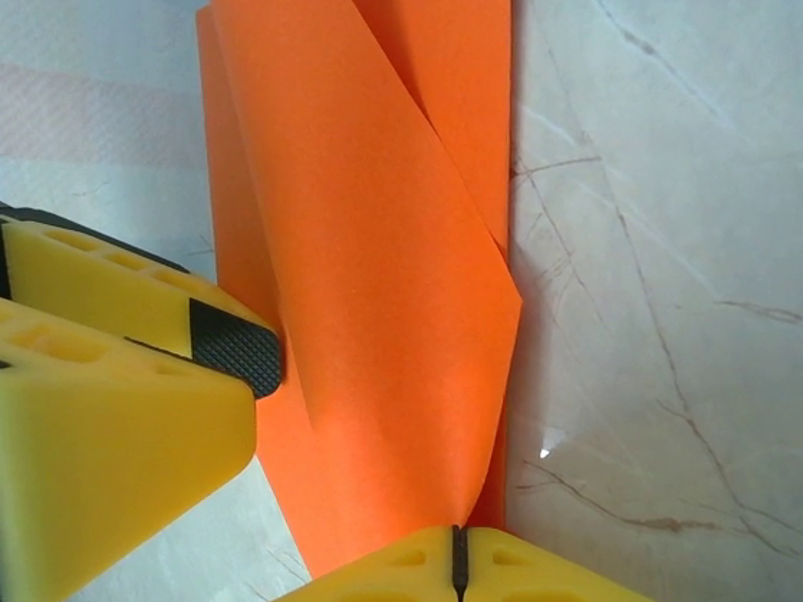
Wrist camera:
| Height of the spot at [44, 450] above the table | 5.5 centimeters. |
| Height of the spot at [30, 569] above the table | 5.8 centimeters. |
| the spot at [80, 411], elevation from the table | 5.1 centimeters. |
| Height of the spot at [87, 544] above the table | 5.2 centimeters. |
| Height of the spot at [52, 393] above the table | 5.3 centimeters. |
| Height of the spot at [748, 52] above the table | 0.0 centimeters. |
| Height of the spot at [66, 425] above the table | 5.2 centimeters. |
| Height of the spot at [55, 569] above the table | 5.6 centimeters. |
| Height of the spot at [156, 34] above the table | 0.0 centimeters. |
